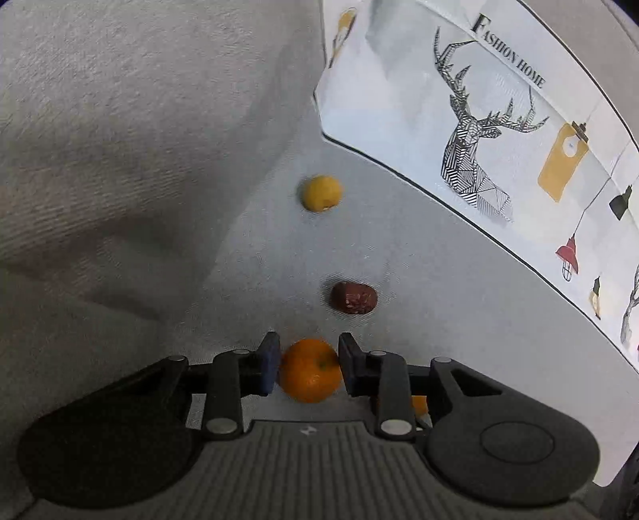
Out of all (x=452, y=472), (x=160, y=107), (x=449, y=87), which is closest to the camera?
(x=452, y=472)

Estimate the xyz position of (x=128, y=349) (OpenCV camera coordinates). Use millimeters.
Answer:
(-83, 37, 113)

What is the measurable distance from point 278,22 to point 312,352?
0.559 feet

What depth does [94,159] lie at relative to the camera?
59 millimetres

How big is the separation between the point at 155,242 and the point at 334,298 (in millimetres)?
130

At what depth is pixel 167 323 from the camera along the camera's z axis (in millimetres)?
162

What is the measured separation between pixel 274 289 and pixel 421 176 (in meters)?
0.196

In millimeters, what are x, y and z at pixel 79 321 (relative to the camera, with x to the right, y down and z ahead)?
(-71, 17, 69)

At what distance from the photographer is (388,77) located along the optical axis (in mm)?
289

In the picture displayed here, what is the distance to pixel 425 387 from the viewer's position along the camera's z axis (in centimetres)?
9.1

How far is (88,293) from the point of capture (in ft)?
0.228

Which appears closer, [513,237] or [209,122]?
[209,122]

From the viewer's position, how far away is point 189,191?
0.345ft

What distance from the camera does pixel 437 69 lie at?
273mm

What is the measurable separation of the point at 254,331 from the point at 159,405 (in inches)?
4.92

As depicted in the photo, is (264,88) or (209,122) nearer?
(209,122)

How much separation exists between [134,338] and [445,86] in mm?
387

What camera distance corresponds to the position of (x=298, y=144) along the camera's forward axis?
22.8 cm

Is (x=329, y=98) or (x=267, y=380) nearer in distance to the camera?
(x=267, y=380)

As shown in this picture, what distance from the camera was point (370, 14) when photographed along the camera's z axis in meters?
0.238

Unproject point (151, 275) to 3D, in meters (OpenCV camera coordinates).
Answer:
(-0.065, 0.003, 0.108)

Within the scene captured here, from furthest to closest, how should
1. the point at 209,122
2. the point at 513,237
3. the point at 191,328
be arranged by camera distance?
the point at 513,237
the point at 191,328
the point at 209,122

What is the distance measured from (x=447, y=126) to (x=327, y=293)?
10.03 inches
